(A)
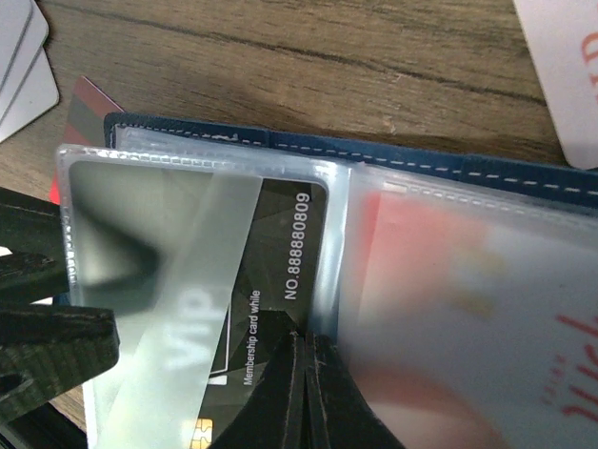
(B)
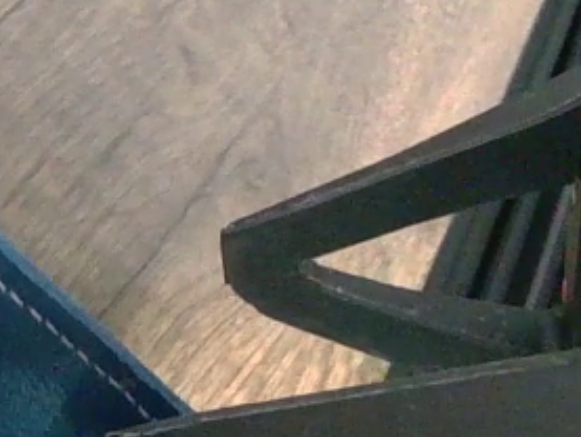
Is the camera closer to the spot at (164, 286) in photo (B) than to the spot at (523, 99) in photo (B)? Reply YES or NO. NO
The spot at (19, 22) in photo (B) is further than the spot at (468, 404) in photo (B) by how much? About 8.4 centimeters
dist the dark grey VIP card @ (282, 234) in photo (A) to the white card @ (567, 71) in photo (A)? About 6.2 centimeters
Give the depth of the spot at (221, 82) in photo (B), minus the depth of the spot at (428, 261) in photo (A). 12.5 centimeters
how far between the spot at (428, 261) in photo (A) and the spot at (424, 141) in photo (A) About 2.5 centimeters
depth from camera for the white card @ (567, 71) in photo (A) About 6.3 centimeters
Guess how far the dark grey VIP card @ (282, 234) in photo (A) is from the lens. About 8.6 centimeters
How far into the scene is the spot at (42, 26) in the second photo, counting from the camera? About 16.7 centimeters
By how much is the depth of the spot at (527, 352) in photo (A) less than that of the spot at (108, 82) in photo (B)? 10.4 centimeters
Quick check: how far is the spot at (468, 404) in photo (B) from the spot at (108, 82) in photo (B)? About 12.2 centimeters
